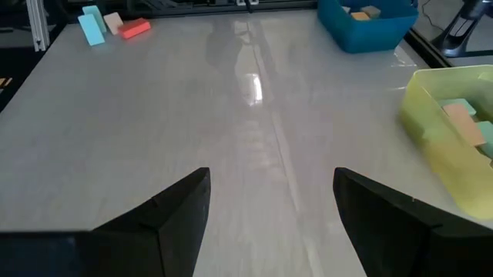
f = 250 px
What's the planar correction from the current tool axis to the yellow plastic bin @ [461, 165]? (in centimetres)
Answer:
It's 22.4 cm to the right and 6.7 cm down in the gripper's frame.
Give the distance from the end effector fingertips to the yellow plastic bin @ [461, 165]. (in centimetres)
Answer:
Looks like 27.5 cm.
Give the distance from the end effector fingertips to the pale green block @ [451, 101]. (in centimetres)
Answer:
Looks like 39.0 cm.
